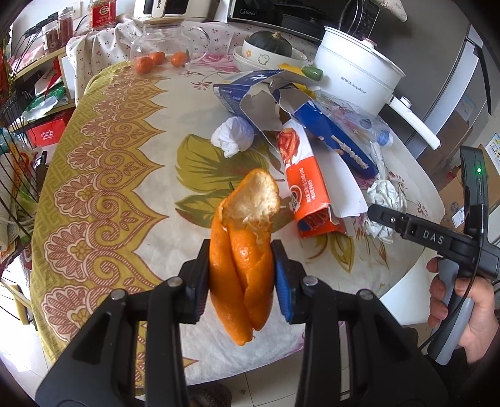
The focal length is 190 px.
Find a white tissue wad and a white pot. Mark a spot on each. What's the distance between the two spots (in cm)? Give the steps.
White tissue wad: pixel (233, 136), depth ≈ 18.9 cm
White pot: pixel (360, 75), depth ≈ 28.5 cm
Difference across the image ≈ 32.1 cm
Depth difference = 28.5 - 18.9 = 9.6 cm
Straight-line distance = √(difference across the image² + depth difference²) = √(32.1² + 9.6²) = 33.5 cm
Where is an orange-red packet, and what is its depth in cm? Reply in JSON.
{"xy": [311, 205], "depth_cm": 13.4}
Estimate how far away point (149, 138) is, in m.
0.203
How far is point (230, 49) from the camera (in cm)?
41.8
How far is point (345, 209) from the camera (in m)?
0.148
